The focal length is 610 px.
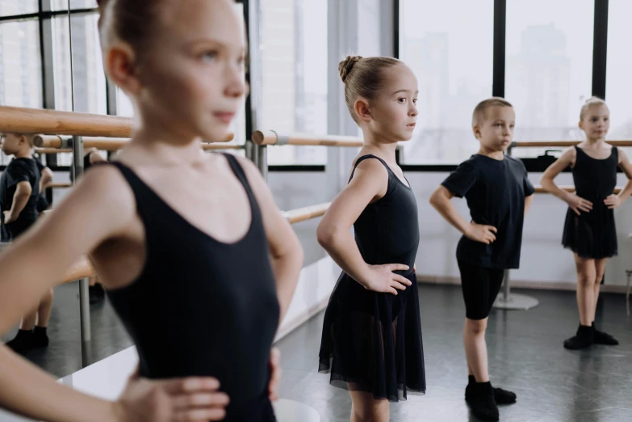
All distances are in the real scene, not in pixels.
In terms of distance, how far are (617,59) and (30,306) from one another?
438 cm

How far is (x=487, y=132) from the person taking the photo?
6.91 ft

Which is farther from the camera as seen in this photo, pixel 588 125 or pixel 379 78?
pixel 588 125

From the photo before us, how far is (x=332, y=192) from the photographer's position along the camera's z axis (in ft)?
13.3

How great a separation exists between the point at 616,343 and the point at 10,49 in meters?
3.32

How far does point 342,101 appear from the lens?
4000 millimetres

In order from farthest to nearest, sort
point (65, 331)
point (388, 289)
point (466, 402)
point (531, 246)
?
point (531, 246) > point (65, 331) > point (466, 402) > point (388, 289)

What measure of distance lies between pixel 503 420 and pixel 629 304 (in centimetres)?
208

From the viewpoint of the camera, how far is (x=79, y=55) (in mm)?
4848

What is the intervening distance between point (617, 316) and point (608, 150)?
101 cm

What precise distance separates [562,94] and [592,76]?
0.21 meters

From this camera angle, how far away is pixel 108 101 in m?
4.78

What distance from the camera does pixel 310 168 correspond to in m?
4.82

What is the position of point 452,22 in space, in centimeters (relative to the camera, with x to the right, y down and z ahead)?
(99, -137, 443)

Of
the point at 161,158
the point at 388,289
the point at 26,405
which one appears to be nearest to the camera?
the point at 26,405

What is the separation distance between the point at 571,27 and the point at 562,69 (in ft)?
0.93

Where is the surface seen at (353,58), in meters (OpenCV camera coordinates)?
(0.09, -0.37, 1.50)

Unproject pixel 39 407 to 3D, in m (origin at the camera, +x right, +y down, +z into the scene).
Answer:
(-0.23, 0.16, 0.51)

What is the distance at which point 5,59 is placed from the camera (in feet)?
10.2

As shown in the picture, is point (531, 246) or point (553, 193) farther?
point (531, 246)

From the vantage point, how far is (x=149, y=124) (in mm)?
606

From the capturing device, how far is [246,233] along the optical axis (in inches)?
25.2

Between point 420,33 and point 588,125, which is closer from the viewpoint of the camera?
point 588,125
